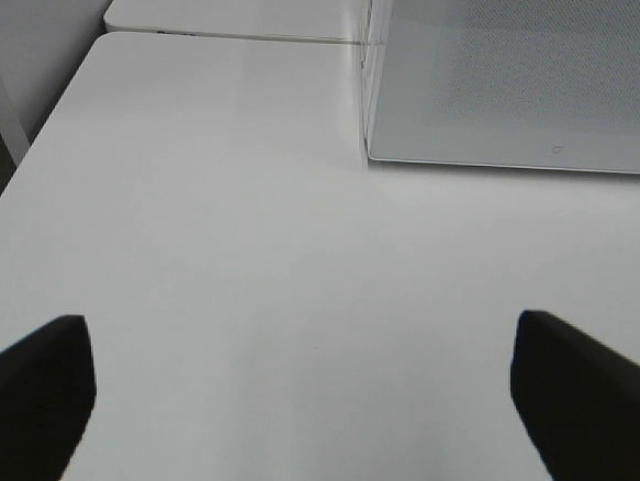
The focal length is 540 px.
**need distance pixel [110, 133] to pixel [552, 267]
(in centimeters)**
I'd say 43.5 cm.

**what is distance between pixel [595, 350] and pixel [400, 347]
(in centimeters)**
That's roughly 30.2 cm.

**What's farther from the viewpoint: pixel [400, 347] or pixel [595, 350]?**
The more distant is pixel [400, 347].

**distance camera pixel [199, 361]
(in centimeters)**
Estimated at 38.6 cm.

